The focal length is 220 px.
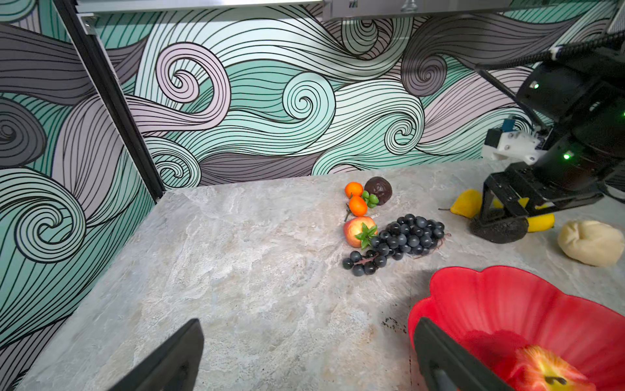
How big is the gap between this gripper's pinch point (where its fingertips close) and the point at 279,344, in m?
0.234

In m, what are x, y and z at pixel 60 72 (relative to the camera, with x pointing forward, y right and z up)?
(0.406, -0.458, 0.224)

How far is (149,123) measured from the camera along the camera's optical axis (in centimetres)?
56.1

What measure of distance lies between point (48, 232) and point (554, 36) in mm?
1145

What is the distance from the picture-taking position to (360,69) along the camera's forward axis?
21.56 inches

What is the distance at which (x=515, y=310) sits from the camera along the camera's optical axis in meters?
0.289

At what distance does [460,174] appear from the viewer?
0.604 meters

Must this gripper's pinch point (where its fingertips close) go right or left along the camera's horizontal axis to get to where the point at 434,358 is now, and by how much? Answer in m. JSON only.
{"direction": "right", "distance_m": 0.047}

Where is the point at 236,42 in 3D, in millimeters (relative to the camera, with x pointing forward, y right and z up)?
(495, -161, 334)

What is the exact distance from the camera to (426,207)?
1.637 feet

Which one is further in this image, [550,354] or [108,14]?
[108,14]

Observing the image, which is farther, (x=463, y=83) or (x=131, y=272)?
(x=463, y=83)

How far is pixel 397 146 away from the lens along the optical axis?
0.661 meters

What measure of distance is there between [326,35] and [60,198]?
1.996 ft

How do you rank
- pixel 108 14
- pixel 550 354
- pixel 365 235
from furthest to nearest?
pixel 108 14 → pixel 365 235 → pixel 550 354

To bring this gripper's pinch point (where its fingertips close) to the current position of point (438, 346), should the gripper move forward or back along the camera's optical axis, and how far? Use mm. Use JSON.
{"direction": "back", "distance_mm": 18}

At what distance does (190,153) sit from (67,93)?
243 mm

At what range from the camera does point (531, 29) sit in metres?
0.533

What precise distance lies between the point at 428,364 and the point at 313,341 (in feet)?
0.785

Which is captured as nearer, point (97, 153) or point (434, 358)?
point (434, 358)

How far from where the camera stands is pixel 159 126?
1.860 ft

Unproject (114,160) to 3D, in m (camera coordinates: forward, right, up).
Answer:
(0.512, -0.451, 0.090)

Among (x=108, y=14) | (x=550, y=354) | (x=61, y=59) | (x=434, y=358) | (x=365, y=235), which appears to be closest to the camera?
(x=434, y=358)

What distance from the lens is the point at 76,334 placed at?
0.312 m

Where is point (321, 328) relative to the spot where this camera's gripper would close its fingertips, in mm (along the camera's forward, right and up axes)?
(207, 19, -112)

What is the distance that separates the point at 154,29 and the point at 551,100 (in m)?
0.694

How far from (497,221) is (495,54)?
443mm
